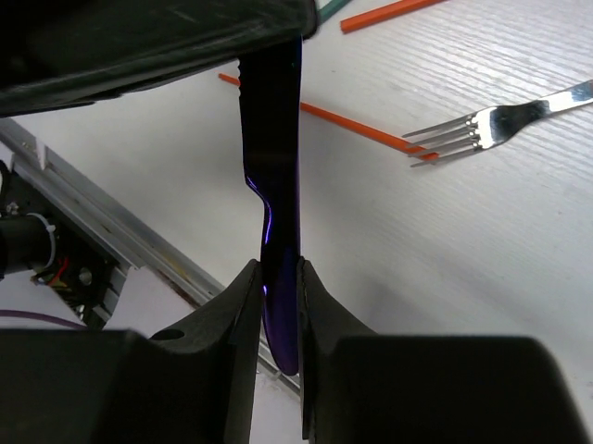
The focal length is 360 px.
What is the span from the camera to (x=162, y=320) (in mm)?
363

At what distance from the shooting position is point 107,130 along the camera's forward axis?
373 millimetres

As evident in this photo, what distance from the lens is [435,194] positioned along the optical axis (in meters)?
0.24

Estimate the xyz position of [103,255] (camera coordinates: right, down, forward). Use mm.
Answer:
(-209, 31, 390)

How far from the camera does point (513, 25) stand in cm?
20.9

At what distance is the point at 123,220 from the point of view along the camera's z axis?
0.38m

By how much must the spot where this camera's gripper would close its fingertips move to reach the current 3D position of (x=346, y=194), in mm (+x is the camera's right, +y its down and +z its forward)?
(43, -41, 117)

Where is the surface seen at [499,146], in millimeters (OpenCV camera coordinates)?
(124, -49, 219)

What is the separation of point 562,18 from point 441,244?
14.4 centimetres

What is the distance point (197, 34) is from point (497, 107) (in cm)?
19.3

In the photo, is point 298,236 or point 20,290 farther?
point 20,290

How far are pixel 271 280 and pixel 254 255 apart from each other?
0.553 ft

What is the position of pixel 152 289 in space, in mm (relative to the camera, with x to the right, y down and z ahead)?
(-146, 63, 366)

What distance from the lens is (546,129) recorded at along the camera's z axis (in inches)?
8.19

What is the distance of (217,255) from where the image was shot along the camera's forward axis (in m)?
0.33

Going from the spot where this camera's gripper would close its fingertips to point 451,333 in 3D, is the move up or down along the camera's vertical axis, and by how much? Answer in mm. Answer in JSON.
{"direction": "down", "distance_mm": 56}

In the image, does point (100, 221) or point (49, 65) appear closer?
point (49, 65)

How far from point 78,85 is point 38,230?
1.235ft

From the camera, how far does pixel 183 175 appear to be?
1.095ft

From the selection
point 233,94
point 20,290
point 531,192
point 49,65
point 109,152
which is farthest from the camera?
point 20,290

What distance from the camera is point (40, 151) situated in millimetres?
441

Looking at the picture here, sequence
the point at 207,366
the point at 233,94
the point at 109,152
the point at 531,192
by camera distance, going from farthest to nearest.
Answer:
the point at 109,152 > the point at 233,94 > the point at 531,192 > the point at 207,366

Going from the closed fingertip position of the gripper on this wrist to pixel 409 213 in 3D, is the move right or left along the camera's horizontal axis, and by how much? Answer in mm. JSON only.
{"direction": "right", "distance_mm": 83}

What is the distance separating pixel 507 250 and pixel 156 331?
32.5cm

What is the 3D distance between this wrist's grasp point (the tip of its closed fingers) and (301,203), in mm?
139

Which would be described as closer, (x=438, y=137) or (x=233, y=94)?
(x=438, y=137)
